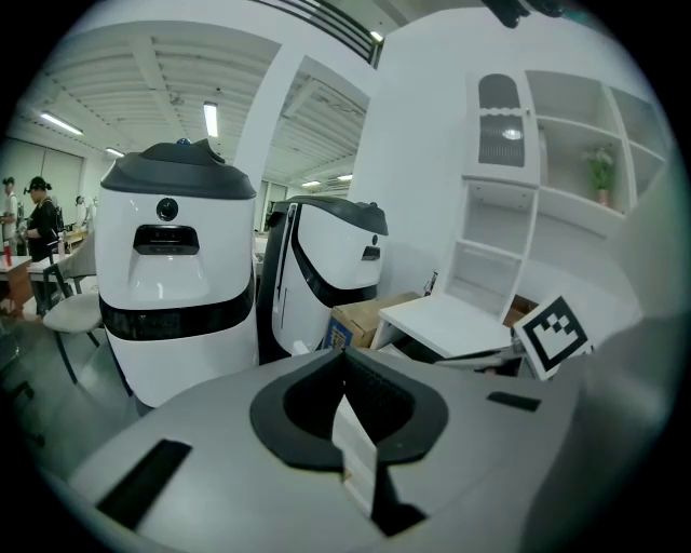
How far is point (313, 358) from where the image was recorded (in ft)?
0.302

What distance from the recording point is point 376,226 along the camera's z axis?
2.549ft

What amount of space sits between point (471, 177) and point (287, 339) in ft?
3.700

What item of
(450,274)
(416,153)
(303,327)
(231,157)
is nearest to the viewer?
(450,274)

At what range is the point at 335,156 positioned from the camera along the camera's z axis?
3.120 m

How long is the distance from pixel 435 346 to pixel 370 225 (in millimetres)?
589

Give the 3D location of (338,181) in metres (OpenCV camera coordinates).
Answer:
(-0.120, -2.357, 3.913)

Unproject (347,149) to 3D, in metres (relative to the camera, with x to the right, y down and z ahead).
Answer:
(0.079, -2.428, 2.766)

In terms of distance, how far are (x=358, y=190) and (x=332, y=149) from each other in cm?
241.0

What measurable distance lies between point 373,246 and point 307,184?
14.457 ft

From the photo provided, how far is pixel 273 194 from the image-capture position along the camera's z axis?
165.94 inches

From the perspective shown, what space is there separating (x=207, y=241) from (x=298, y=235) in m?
0.424

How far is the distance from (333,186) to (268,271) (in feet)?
12.927

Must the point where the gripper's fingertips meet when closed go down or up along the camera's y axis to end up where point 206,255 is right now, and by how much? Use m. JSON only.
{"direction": "up", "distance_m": 0.099}

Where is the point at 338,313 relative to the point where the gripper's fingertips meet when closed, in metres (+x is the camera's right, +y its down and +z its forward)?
(-0.023, 0.079, 0.400)

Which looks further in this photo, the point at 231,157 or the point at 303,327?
the point at 231,157

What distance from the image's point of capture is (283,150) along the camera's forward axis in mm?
3036

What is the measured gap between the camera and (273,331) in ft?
2.940

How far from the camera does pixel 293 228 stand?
2.486ft

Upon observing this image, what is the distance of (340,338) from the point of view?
1.624ft

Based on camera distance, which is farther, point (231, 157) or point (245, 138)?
point (231, 157)

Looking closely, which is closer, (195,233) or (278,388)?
(278,388)

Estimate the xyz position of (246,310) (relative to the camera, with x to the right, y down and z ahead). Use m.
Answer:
(-0.334, 0.132, 0.510)

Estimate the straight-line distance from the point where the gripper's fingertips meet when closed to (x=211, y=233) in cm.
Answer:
45.4

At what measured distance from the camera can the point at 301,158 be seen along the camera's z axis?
3.399 meters

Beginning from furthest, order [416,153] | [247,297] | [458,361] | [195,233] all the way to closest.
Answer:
1. [416,153]
2. [247,297]
3. [195,233]
4. [458,361]

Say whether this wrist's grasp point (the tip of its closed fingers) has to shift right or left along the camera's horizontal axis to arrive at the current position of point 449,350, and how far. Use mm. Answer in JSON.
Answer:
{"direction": "right", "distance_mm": 214}
